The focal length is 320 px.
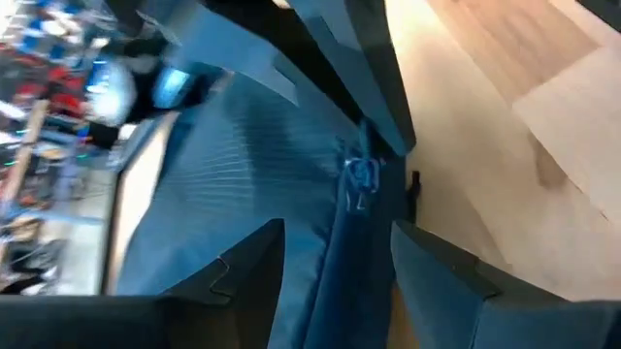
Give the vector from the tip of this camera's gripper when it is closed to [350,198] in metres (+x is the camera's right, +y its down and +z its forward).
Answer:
(0.005, -0.011, 0.017)

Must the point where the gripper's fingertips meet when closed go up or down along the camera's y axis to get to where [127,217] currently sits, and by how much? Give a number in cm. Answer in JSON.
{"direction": "down", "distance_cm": 6.2}

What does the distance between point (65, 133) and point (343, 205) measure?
4036 mm

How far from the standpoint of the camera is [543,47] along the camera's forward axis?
0.182m

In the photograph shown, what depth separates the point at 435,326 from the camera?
78 millimetres

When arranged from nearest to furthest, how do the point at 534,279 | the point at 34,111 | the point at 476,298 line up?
the point at 476,298 → the point at 534,279 → the point at 34,111

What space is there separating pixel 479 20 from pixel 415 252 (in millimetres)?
201

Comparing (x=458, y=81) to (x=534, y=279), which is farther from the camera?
(x=458, y=81)

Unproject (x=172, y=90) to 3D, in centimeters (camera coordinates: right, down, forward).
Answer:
(-6.4, -4.0, 14.3)

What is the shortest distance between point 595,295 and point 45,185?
410.4 cm

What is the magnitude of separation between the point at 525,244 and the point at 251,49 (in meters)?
0.165

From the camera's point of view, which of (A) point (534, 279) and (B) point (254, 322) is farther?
(A) point (534, 279)

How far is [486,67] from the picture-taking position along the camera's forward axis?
20.3 cm

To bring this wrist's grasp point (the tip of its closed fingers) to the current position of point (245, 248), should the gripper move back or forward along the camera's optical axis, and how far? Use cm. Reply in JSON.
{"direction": "back", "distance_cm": 3.1}

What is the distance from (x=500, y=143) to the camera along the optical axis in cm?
18.6

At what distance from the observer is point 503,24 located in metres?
0.202

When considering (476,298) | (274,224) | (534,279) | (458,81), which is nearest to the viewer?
(476,298)

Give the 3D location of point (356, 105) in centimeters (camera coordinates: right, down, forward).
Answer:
(1.6, -2.6, 11.3)

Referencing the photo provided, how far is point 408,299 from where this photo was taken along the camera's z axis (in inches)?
3.61

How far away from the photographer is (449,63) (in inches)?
8.79

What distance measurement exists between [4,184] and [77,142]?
72.1 centimetres

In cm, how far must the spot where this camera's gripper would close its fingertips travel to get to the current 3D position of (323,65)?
6.0

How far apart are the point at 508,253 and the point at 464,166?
0.057 metres

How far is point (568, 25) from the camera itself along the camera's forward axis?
17.5 centimetres

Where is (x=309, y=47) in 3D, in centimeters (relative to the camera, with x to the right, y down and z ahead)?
(-0.1, -4.6, 11.2)

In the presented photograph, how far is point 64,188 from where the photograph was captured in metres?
3.240

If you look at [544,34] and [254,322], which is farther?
[544,34]
